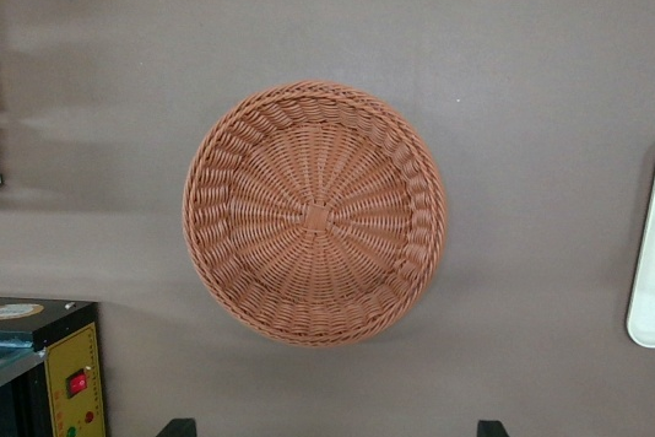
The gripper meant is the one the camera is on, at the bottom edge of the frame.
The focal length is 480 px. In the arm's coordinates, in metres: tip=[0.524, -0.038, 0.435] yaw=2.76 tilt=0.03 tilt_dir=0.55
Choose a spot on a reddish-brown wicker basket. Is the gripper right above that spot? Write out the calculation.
Reddish-brown wicker basket: at (315, 212)
Where the gripper would land: (371, 251)
Offset right in the picture ≈ -0.066 m
Offset up in the picture ≈ 0.047 m
Picture right, in the arm's axes = (cos(yaw), sin(yaw)) = (cos(2.76), sin(2.76)) = (-0.928, 0.372)
Picture up, in the arm's axes = (-sin(yaw), cos(yaw)) = (-0.372, -0.928)
Move = offset right × picture right + offset up × picture up = -0.066 × (-0.928, 0.372) + 0.047 × (-0.372, -0.928) = (0.044, -0.068) m
New position = tip + move = (0.524, -0.038) + (0.044, -0.068) = (0.568, -0.106) m
Distance to move = √(0.044² + (-0.068)²) = 0.081 m
Lined up (within 0.02 m)? 0.081 ≥ 0.02, so no
